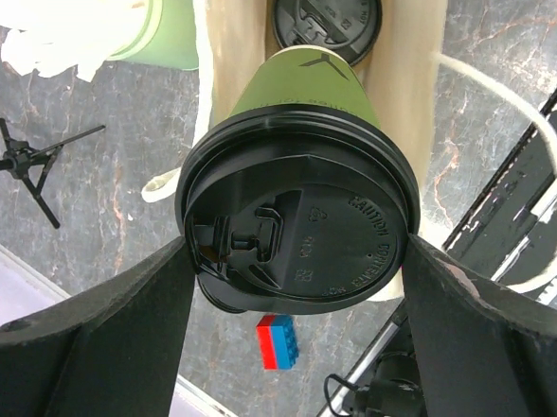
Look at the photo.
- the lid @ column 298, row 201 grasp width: 81 mm
